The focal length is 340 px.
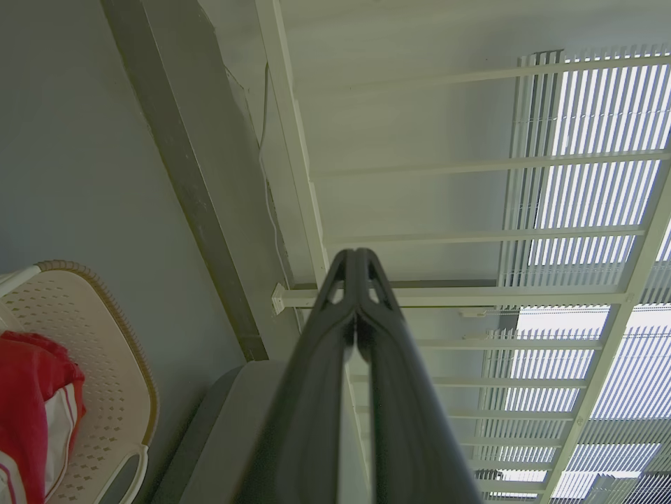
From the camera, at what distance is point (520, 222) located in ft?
3.109

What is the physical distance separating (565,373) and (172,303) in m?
1.270

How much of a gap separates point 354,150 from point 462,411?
3.509ft

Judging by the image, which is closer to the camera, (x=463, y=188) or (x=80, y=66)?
(x=80, y=66)

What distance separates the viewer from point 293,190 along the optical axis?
109.2cm

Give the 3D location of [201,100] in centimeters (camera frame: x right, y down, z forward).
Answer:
(-28.6, -32.3, 71.4)

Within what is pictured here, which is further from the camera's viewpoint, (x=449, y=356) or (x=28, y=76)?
(x=449, y=356)

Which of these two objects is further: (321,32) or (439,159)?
(439,159)

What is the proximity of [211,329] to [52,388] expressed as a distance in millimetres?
460

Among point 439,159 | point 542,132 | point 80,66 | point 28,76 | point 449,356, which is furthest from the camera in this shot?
point 449,356

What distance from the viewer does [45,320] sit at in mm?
405

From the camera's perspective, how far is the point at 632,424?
1396 mm

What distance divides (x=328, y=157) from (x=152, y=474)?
884 mm

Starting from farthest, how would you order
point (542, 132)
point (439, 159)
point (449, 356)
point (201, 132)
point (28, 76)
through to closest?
point (449, 356)
point (439, 159)
point (542, 132)
point (201, 132)
point (28, 76)

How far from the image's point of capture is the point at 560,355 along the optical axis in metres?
1.127

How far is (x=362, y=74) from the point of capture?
0.873 meters

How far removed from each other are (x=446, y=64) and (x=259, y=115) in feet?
1.700

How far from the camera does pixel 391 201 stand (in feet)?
3.636

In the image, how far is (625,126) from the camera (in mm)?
795

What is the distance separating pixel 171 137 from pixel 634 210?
114.0 cm

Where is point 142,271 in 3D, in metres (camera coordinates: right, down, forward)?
(-0.361, 0.037, 0.640)

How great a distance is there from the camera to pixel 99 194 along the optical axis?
0.548 meters

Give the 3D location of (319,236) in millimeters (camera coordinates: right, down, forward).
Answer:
(-44, -41, 907)
